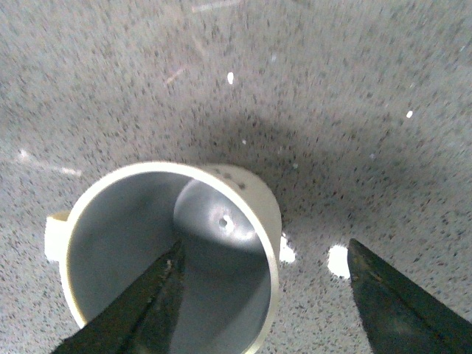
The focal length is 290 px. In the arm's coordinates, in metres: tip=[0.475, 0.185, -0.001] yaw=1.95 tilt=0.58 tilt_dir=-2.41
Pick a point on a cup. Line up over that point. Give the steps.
Cup: at (146, 206)
Spot straight below the gripper: (259, 246)
Error right in the image ≈ -0.066 m
Error up in the image ≈ 0.009 m
Image right, in the arm's axes = (cos(yaw), sin(yaw)) = (cos(1.95), sin(1.95)) = (-0.370, 0.929)
Image up, in the arm's axes = (-sin(yaw), cos(yaw)) = (-0.929, -0.370)
Move = error right × image right + error up × image up = -0.066 × (-0.370, 0.929) + 0.009 × (-0.929, -0.370) = (0.016, -0.065) m
New position = tip + move = (0.475, 0.185) + (0.016, -0.065) = (0.491, 0.120) m
Length of the move = √(0.016² + (-0.065)²) = 0.067 m
Already lined up (within 0.02 m)? 0.067 ≥ 0.02, so no
